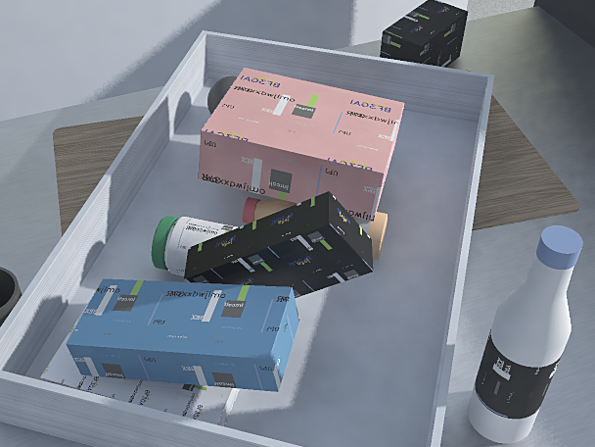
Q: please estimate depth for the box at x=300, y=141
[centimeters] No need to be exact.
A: The distance between the lens and the box at x=300, y=141 is 85 cm.
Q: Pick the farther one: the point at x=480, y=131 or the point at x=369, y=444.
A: Between the point at x=480, y=131 and the point at x=369, y=444, the greater distance from the camera belongs to the point at x=480, y=131.
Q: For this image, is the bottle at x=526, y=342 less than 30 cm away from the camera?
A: No
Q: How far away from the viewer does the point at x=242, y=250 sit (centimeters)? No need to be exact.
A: The point at x=242, y=250 sits 73 cm from the camera.
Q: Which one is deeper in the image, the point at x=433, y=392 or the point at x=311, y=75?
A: Depth comparison of the point at x=311, y=75 and the point at x=433, y=392: the farther is the point at x=311, y=75.
